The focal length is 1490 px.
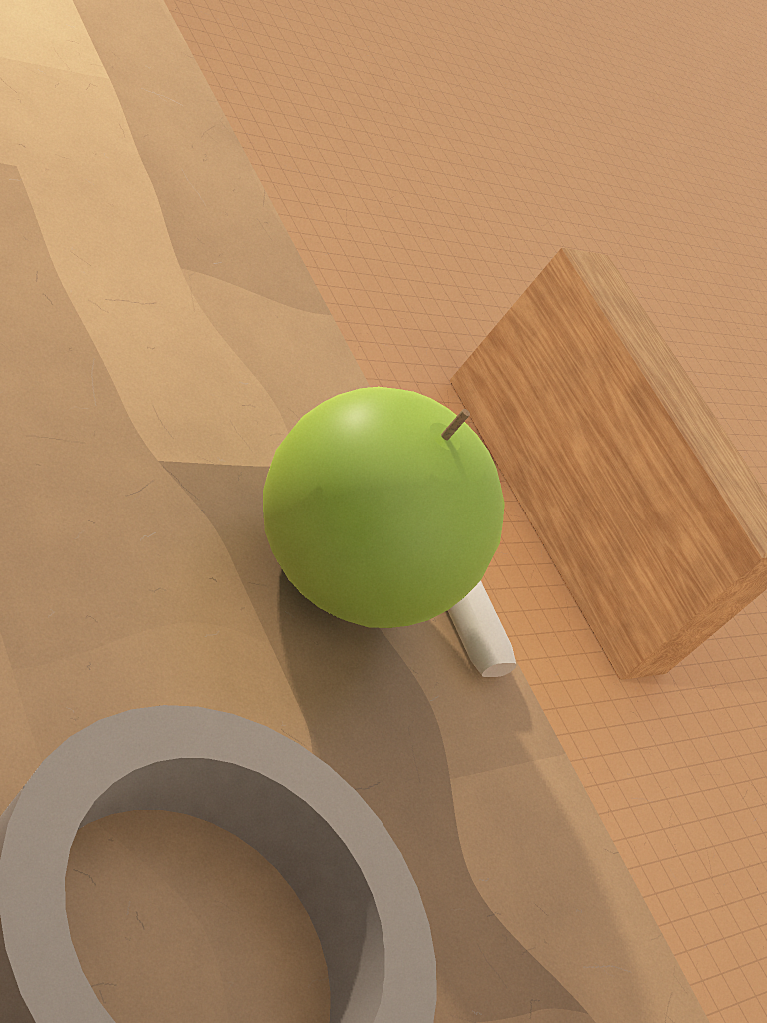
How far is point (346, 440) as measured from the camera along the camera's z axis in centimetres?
39.1

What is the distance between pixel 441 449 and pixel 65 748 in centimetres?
13.3

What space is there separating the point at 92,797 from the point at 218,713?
43mm

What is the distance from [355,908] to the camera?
1.126 feet

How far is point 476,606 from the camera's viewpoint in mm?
450

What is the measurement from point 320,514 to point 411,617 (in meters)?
0.041

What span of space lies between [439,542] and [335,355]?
0.139 m

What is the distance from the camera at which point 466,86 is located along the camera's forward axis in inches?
113.92

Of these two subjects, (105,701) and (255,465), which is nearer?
(105,701)

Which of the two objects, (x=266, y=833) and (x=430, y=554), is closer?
(x=266, y=833)

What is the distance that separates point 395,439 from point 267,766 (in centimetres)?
9.6

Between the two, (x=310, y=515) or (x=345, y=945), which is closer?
(x=345, y=945)

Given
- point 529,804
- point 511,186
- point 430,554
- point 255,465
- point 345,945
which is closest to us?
point 345,945

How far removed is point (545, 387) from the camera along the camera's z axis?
2.045m

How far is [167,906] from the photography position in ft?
1.102

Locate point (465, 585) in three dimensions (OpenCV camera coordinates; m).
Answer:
(0.022, 0.020, 0.405)

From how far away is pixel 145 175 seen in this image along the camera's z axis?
51.5cm

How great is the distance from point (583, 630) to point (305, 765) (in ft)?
5.441

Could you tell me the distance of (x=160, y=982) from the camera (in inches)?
12.71

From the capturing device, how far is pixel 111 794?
32.9 cm

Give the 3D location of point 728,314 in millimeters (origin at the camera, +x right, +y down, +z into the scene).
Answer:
(673, -385, 2897)

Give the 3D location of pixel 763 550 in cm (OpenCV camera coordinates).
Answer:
(45.9, 4.8, 179.5)

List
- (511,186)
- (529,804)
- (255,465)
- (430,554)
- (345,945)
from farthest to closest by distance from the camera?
1. (511,186)
2. (255,465)
3. (529,804)
4. (430,554)
5. (345,945)
